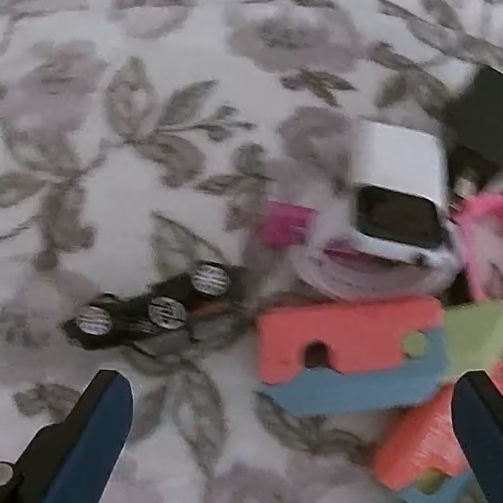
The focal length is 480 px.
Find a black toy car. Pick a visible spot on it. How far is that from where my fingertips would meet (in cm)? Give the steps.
Where the fingertips would meet: at (287, 374), depth: about 13.1 cm
Black toy car: at (175, 313), depth: about 16.7 cm
Forward = object depth - fingertip depth = 16.7 - 13.1 = 3.6 cm
Right of the fingertips: about -4.0 cm
Down from the fingertips: about -1.2 cm
Distance = sqrt(forward^2 + right^2 + down^2) = sqrt(3.6^2 + (-4.0)^2 + (-1.2)^2) = 5.5 cm
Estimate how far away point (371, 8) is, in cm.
26.6
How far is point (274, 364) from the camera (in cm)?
17.2
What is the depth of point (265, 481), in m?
0.177
